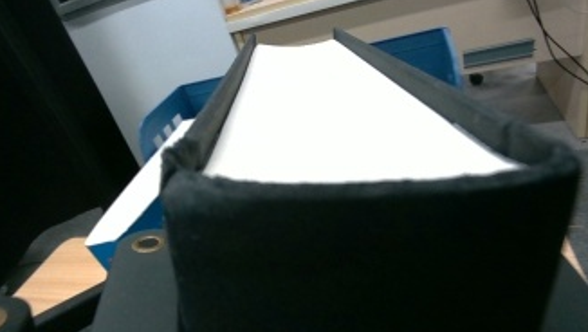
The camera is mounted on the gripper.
How far is point (96, 190) from where the picture was taken? Reply in plain English. Answer: Looks like 1.64 metres.
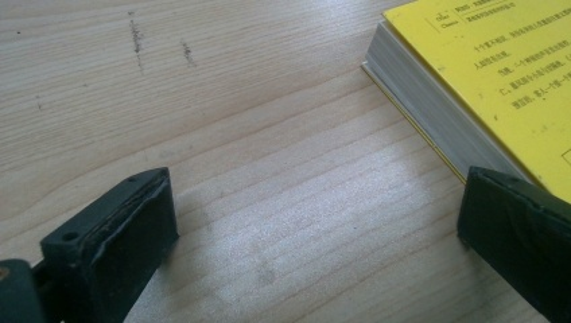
How far is point (245, 269) from where the picture was taken? Reply in plain English. Answer: Looks like 0.09 metres.
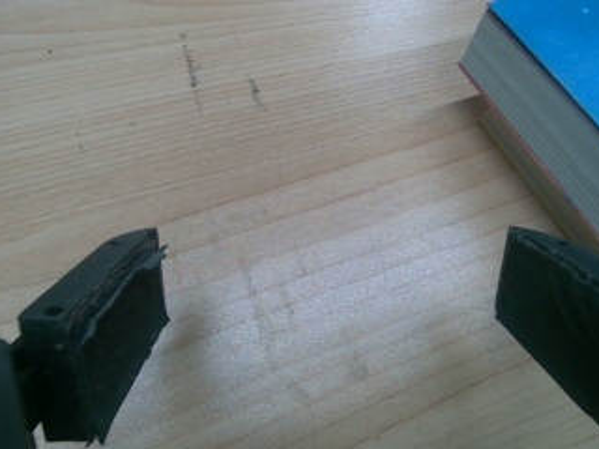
How far is point (10, 229) from where the picture was taken? Reply in plain English. Answer: Looks like 0.12 metres.
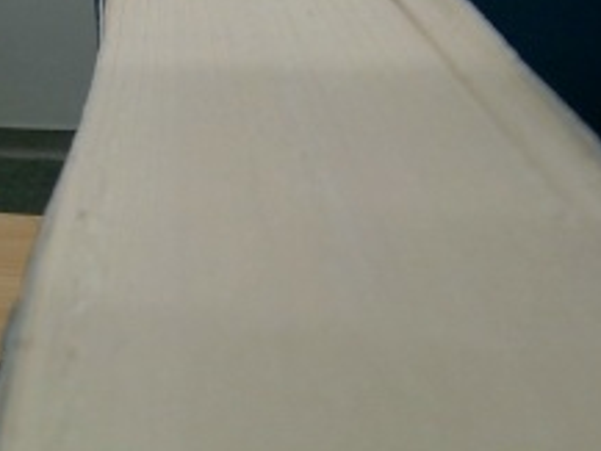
How far is point (594, 62) from where the picture was taken? Reply in plain English. Answer: Looks like 0.25 metres.
